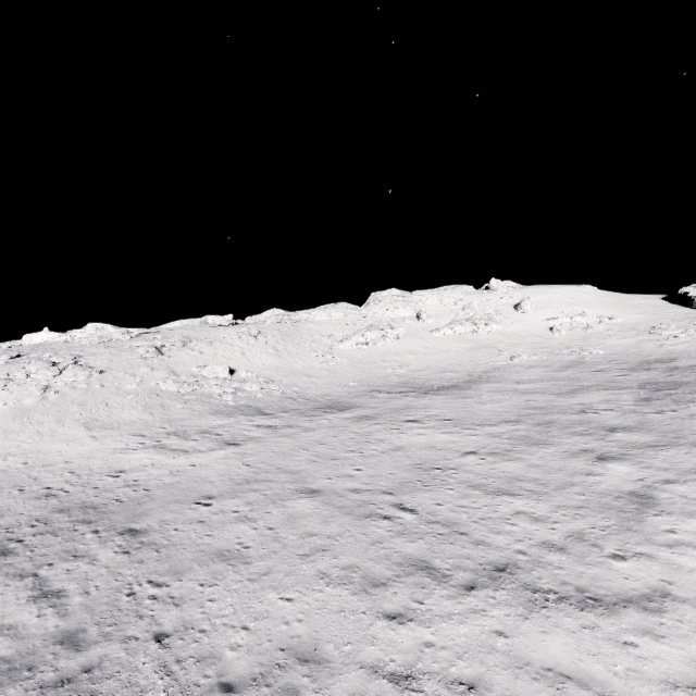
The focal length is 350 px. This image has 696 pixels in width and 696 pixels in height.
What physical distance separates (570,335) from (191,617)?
55846 millimetres

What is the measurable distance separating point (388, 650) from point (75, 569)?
9.61 meters

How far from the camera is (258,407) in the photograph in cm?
2855

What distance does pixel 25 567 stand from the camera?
35.4 ft

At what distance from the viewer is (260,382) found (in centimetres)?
3378

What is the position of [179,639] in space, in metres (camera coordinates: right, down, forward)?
(-3.93, 6.84, 8.15)

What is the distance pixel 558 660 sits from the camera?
7633 millimetres

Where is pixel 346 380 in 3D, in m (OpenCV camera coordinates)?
(-0.18, 3.49, 37.84)

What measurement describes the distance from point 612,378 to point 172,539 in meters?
34.9

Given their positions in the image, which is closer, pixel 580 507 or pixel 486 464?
pixel 580 507

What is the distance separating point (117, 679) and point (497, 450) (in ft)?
53.8

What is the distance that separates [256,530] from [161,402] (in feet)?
65.1

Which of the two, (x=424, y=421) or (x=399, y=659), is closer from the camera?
(x=399, y=659)

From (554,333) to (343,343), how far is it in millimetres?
31266

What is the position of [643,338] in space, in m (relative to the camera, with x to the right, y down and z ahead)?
(38.84, -1.22, 45.78)

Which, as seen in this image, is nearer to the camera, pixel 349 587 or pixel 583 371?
pixel 349 587

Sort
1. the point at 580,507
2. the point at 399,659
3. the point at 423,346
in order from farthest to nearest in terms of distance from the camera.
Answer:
the point at 423,346 → the point at 580,507 → the point at 399,659

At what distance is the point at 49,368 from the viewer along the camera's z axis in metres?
31.5

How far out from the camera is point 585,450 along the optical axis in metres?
17.2

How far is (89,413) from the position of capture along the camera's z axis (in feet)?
83.5

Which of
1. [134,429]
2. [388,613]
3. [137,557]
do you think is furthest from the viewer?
[134,429]

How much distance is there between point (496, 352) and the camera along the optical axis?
4622 cm

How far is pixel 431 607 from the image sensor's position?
355 inches
